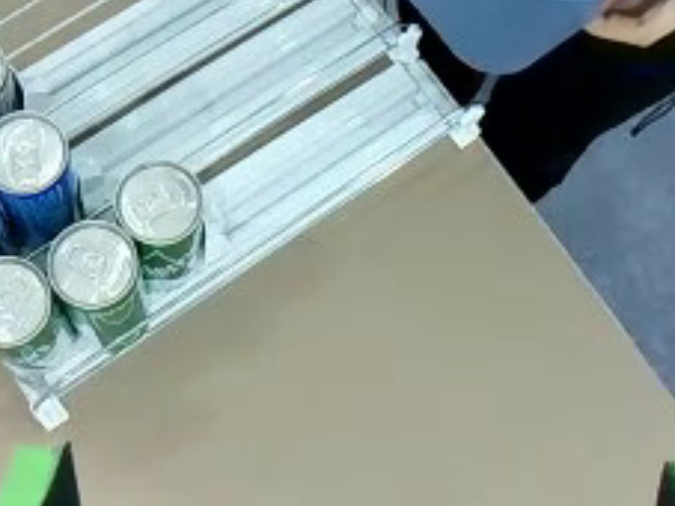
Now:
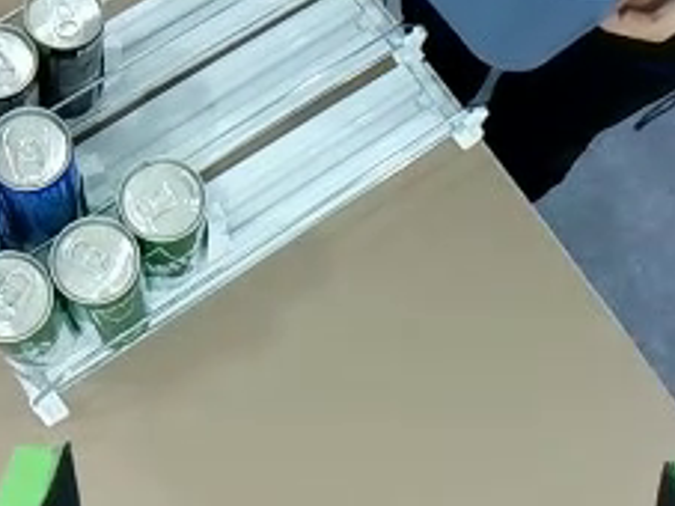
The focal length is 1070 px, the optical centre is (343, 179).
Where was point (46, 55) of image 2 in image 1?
moved
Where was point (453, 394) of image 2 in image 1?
[451, 395]
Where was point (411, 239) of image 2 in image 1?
[409, 240]
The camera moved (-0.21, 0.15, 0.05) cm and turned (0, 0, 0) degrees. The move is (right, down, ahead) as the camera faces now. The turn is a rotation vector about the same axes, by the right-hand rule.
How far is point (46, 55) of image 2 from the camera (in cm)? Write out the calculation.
Same point in image 1: it moved, so can't triangulate
Estimated depth ≈ 65.3 cm
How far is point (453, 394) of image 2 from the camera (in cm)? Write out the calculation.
Same point in image 1: (451, 395)
Lens distortion: small
Corrected for the turn = (451, 395) rotated by (0, 0, 0) degrees = (451, 395)
Shift in x = 451 − 453 = -2 px, too small to triangulate
Estimated depth ≈ 74.0 cm
